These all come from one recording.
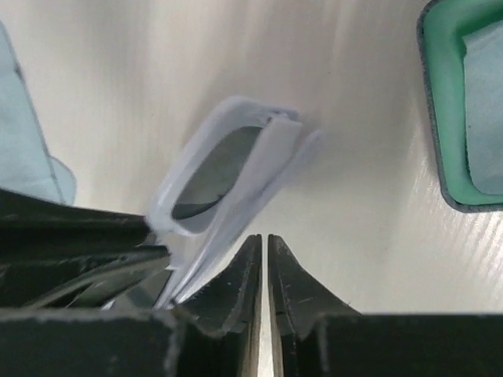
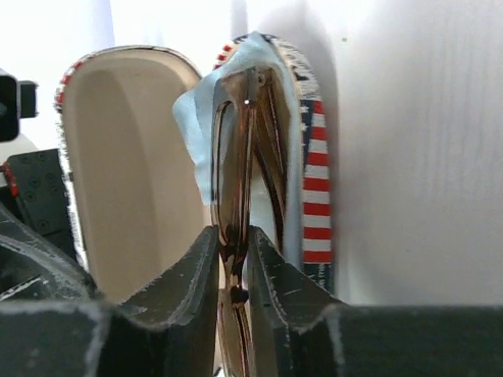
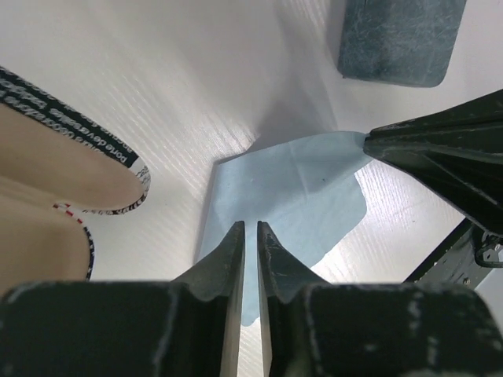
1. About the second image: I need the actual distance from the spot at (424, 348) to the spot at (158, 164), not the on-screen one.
roughly 0.130 metres
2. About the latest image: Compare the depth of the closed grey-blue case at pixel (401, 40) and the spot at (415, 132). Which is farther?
the closed grey-blue case at pixel (401, 40)
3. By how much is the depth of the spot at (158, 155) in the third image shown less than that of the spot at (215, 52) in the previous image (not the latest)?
0.046 metres
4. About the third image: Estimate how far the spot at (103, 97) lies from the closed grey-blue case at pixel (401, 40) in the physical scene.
roughly 0.158 metres
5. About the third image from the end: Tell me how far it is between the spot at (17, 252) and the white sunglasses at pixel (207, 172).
roughly 0.077 metres
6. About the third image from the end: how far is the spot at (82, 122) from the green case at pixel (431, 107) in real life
roughly 0.161 metres
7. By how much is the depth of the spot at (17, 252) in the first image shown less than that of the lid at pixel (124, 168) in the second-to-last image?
0.032 metres
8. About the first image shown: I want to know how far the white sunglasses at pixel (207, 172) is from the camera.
roughly 0.167 metres
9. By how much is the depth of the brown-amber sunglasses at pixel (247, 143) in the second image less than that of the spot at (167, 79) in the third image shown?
0.022 metres
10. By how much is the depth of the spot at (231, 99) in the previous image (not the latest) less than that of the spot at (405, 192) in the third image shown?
0.143 metres
